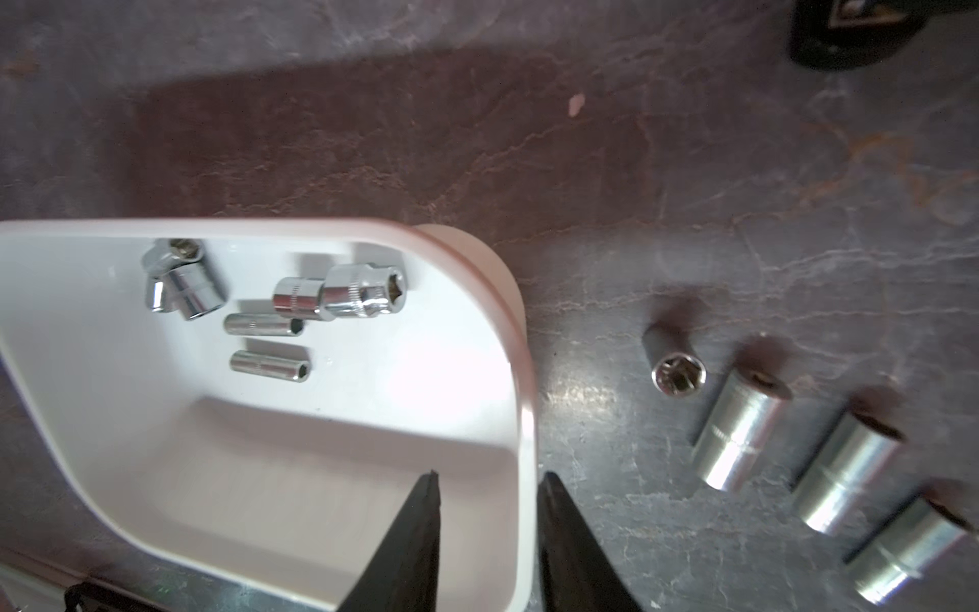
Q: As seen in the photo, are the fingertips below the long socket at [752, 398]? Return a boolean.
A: true
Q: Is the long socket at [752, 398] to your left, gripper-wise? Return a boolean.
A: false
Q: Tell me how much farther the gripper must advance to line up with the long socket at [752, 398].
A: 3.9 cm
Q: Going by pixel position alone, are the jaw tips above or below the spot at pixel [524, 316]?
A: below
